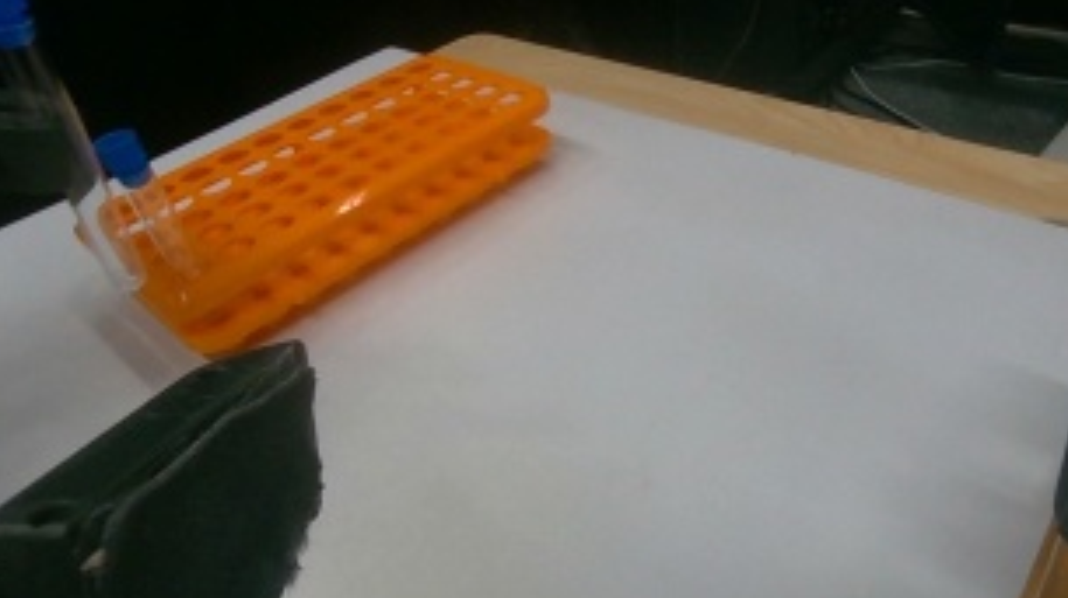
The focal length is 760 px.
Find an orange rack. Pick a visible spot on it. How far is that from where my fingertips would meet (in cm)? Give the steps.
Where the fingertips would meet: pixel (668, 372), depth: about 11.2 cm
Orange rack: pixel (334, 187), depth: about 39.3 cm
Forward = object depth - fingertip depth = 39.3 - 11.2 = 28.1 cm
Right of the fingertips: about -15.0 cm
Down from the fingertips: about -7.9 cm
Total distance = sqrt(forward^2 + right^2 + down^2) = sqrt(28.1^2 + (-15.0)^2 + (-7.9)^2) = 32.8 cm
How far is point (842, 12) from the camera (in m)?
1.806
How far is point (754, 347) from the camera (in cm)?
33.8
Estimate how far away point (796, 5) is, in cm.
158.2
